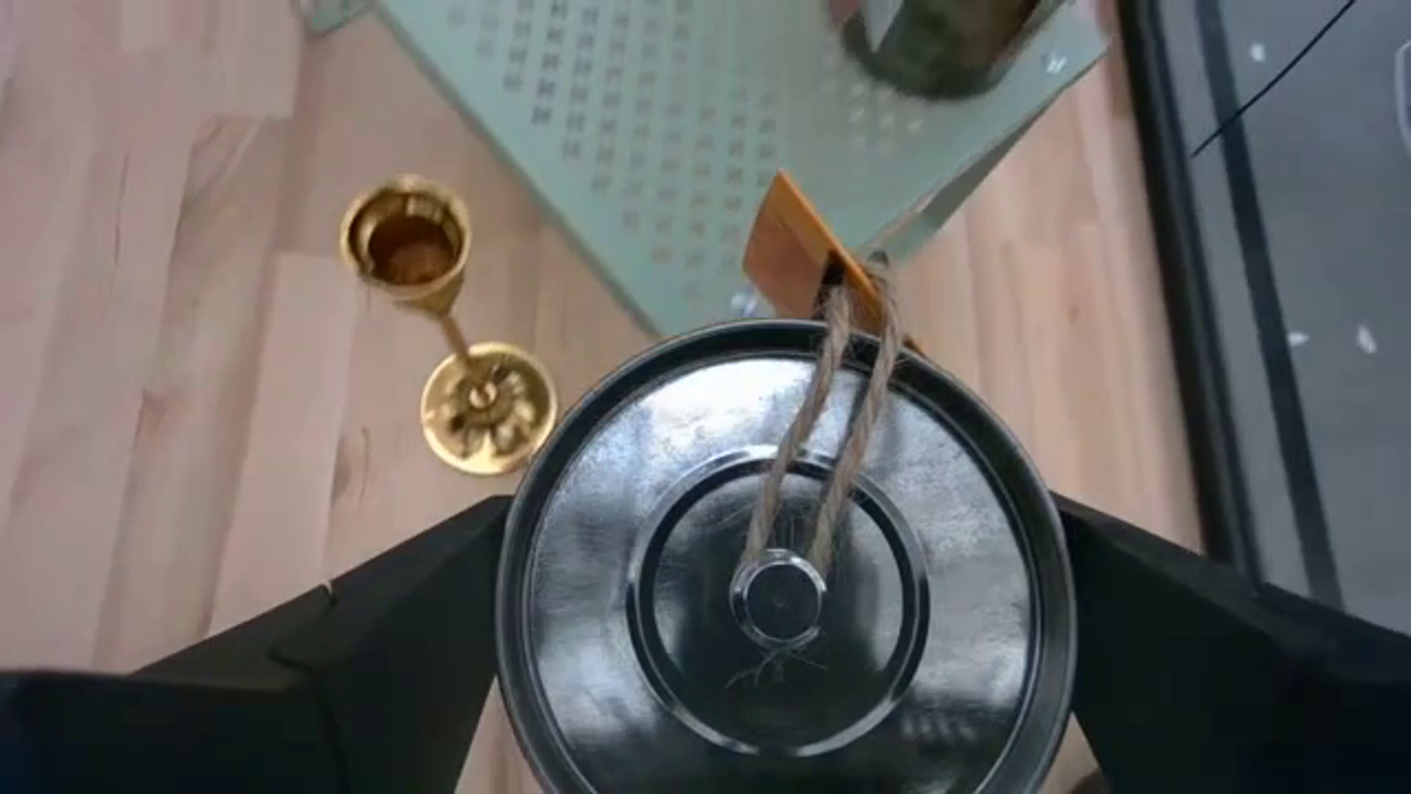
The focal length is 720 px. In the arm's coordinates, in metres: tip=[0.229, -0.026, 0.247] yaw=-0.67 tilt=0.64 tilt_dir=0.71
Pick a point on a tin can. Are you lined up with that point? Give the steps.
Tin can: pixel (788, 561)
Where the gripper would land if it went straight down: (770, 526)
Gap right in the image ≈ -0.001 m
Gap up in the image ≈ -0.006 m
Image right, in the arm's axes = (cos(yaw), sin(yaw)) = (cos(-0.67), sin(-0.67)) = (0.784, -0.621)
Image up, in the arm's axes = (-sin(yaw), cos(yaw)) = (0.621, 0.784)
Move = gap right · image right + gap up · image up = -0.001 · (0.784, -0.621) + (-0.006) · (0.621, 0.784) = (-0.005, -0.004) m
Target = tip + move = (0.229, -0.026) + (-0.005, -0.004) = (0.224, -0.030) m
Distance to move = √((-0.005)² + (-0.004)²) = 0.006 m
Lined up (within 0.02 m)? 0.006 < 0.02, so yes
